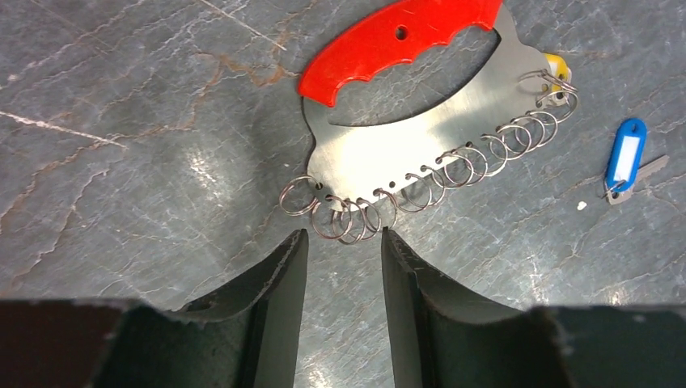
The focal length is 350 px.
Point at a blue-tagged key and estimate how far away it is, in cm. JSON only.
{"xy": [632, 133], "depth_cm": 22.6}
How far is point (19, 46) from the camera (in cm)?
14.6
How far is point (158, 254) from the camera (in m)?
0.181
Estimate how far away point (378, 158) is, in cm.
19.2
